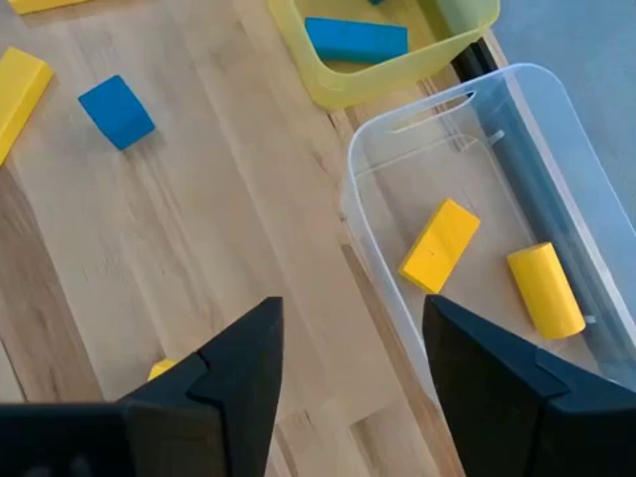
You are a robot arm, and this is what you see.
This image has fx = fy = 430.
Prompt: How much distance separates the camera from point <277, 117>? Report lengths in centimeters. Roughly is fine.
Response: About 31 cm.

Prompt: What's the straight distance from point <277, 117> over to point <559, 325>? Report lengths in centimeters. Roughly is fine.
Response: 24 cm

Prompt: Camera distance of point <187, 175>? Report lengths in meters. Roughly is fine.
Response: It's about 0.30 m away.

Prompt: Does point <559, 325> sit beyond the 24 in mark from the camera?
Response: Nope

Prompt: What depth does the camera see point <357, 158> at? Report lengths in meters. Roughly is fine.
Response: About 0.31 m from the camera.

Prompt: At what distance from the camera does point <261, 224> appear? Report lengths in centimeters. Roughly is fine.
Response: It's roughly 30 cm from the lens.

